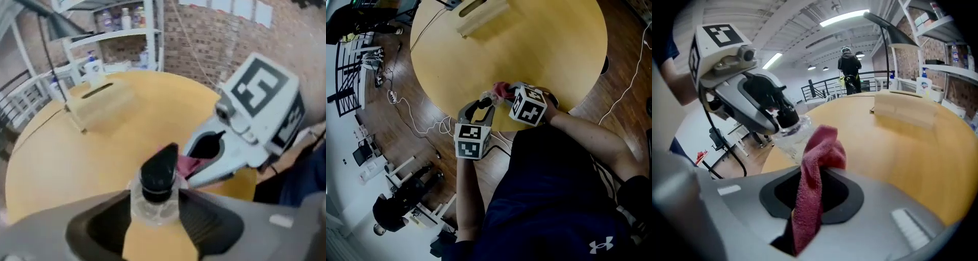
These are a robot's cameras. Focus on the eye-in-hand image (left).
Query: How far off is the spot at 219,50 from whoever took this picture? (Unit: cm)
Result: 119.6 cm from the camera.
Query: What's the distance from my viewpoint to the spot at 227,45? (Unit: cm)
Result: I'd estimate 113.0 cm.
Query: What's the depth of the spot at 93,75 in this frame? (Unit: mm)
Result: Close to 474 mm.
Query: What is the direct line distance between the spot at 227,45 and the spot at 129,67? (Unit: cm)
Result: That's roughly 126.5 cm.
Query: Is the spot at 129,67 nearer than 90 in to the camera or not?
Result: Yes.
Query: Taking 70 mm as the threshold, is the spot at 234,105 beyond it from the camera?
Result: Yes.
